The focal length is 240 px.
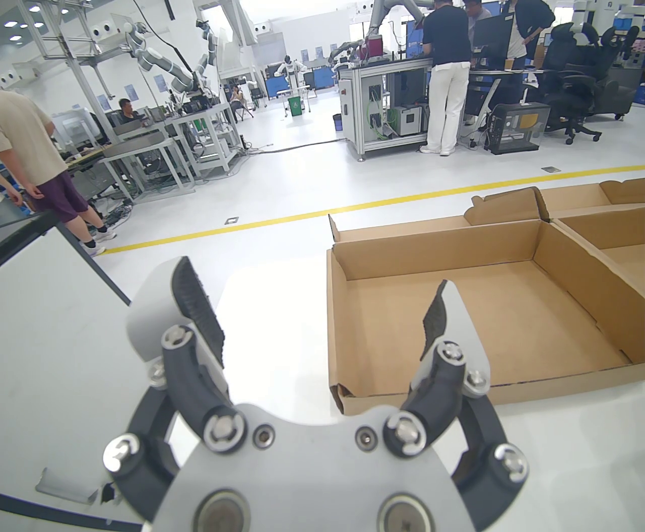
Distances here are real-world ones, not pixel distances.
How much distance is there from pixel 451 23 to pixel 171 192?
3.649 m

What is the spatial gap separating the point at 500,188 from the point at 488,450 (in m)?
2.505

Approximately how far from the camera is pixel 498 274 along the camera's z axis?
1.150 feet

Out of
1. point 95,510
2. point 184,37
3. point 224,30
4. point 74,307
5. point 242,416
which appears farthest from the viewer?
point 224,30

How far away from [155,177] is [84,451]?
420.5 centimetres

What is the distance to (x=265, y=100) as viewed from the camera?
6020 mm

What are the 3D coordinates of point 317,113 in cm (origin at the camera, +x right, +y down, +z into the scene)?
(6.8, -342.5, 520.4)

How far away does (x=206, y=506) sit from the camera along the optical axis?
1.82 inches

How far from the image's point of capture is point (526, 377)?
238 millimetres

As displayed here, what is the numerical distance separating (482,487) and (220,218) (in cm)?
262.1

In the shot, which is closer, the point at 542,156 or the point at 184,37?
the point at 542,156

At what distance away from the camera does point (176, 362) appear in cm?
7.0

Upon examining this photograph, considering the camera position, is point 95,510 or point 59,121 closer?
point 95,510

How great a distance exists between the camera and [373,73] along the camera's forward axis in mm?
2422

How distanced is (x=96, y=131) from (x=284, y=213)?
3.222 m

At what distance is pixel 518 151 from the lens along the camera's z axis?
2419mm

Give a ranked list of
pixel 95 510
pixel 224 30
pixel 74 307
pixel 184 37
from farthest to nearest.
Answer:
pixel 224 30 → pixel 184 37 → pixel 74 307 → pixel 95 510

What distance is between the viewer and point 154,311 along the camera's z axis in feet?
0.257

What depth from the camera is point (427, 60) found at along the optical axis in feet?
7.717

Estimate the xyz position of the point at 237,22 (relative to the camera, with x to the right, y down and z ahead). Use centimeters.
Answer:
(-139.8, -446.1, 405.2)

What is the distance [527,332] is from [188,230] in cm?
260.3

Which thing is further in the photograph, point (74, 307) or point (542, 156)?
point (542, 156)

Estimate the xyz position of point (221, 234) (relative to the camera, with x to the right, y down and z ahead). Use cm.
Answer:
(-83.5, -31.7, 214.8)
